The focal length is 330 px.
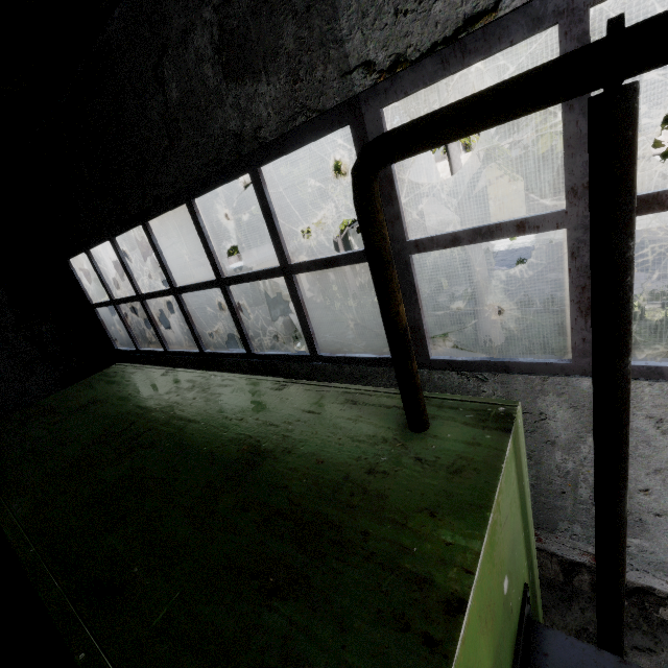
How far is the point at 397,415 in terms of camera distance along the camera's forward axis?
219 centimetres

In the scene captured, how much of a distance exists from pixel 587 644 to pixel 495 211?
22682mm

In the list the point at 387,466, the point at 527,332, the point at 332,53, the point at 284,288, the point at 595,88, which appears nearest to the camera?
the point at 595,88

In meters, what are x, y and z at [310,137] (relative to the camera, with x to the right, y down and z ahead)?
(-0.21, -1.79, 3.04)

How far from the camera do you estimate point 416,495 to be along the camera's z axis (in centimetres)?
159

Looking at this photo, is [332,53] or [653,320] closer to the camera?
[332,53]

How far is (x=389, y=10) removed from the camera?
2285 millimetres

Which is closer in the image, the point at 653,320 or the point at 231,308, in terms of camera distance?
the point at 231,308

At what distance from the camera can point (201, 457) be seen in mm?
2371

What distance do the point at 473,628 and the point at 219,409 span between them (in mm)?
2392

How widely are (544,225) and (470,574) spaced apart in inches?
88.2

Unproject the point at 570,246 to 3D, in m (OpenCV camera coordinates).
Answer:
(1.65, -0.61, 2.34)

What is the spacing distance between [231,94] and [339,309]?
12475 millimetres

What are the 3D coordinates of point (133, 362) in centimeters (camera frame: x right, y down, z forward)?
(-474, 68, 788)

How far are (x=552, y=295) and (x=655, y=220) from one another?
10.5m

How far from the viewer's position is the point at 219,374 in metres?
3.80

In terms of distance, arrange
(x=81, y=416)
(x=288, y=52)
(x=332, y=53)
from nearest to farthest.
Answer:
(x=332, y=53)
(x=288, y=52)
(x=81, y=416)

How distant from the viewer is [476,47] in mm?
2154

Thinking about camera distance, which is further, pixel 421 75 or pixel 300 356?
pixel 300 356

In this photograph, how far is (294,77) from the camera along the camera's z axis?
9.33 ft

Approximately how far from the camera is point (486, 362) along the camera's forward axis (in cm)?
305

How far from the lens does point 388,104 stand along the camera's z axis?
103 inches

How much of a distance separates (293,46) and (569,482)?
14.8 feet
